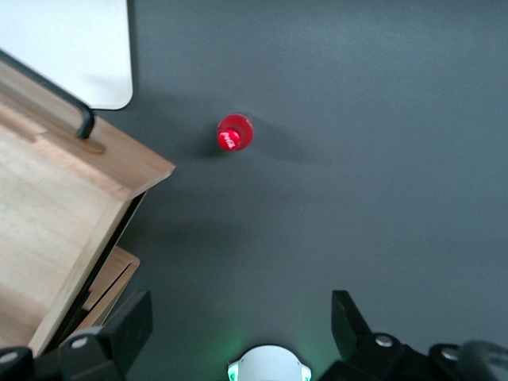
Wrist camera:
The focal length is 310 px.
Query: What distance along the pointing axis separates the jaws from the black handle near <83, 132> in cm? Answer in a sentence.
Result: Measured along the approach axis, the fingertips are short of the black handle near <83, 132> by 14.6 centimeters.
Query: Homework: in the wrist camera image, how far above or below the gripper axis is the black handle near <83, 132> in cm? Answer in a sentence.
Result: The gripper-frame vertical offset from the gripper line to the black handle near <83, 132> comes out to 9.1 centimeters up.
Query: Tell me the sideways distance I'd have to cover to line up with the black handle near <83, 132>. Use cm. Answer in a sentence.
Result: Measured sideways from the fingers, the position of the black handle near <83, 132> is 15.6 centimeters to the left.
